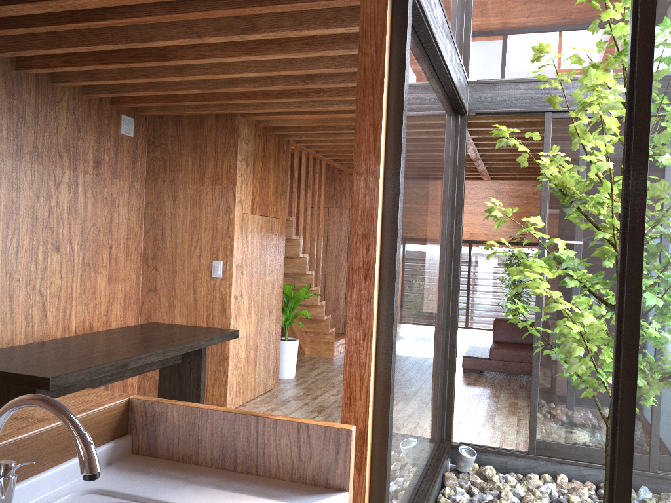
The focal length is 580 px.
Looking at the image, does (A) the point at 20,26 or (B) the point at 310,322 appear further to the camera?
(B) the point at 310,322

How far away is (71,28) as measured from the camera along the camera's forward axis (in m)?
2.74

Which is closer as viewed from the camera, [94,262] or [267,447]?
[267,447]

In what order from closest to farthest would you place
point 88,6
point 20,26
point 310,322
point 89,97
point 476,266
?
1. point 88,6
2. point 20,26
3. point 89,97
4. point 310,322
5. point 476,266

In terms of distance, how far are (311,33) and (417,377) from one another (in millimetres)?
1758

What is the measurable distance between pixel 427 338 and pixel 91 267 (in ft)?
8.22

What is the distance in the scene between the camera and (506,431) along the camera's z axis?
14.2ft

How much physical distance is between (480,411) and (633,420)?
3203mm

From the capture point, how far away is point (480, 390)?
5.64 meters

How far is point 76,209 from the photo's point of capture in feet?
13.2

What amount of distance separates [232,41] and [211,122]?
1.55 metres

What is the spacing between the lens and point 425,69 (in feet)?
9.15

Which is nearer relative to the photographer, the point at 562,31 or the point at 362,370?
the point at 362,370

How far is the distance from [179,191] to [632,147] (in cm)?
360

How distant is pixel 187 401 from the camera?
13.0ft

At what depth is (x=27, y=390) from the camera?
2.61 metres

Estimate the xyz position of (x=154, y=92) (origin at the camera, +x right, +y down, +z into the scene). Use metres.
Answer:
(-1.26, -1.08, 3.85)

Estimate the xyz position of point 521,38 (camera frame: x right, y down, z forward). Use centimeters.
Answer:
(118, -144, 389)

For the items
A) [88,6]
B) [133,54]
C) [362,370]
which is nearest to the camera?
[362,370]

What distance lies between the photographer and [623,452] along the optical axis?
1786 millimetres

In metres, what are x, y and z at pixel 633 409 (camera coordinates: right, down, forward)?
(0.88, 0.47, 1.78)

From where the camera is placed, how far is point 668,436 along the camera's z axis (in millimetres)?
1765

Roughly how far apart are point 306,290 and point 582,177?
10.2 ft
